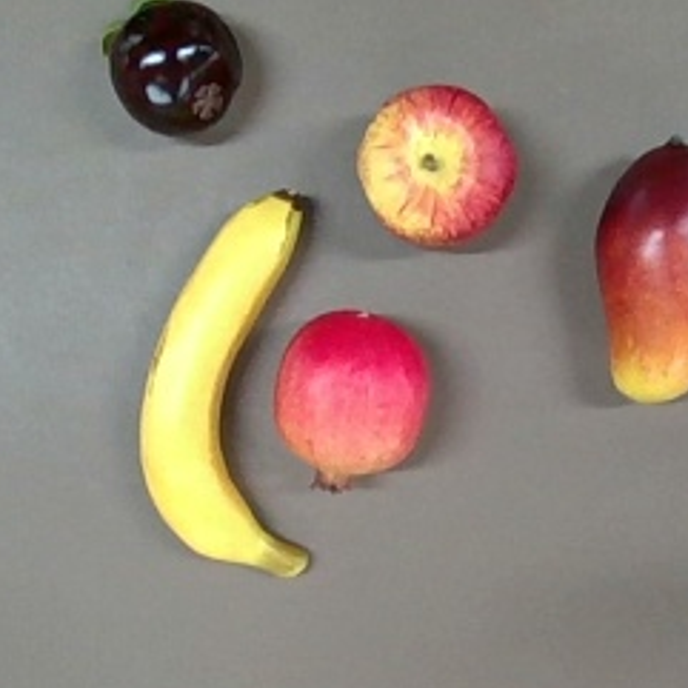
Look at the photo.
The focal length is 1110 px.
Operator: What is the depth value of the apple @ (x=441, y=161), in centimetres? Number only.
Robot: 49.5
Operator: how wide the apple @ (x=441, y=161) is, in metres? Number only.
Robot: 0.067
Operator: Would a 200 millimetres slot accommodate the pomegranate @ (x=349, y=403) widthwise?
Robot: yes
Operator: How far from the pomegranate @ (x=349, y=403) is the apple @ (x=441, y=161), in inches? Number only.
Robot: 4.6
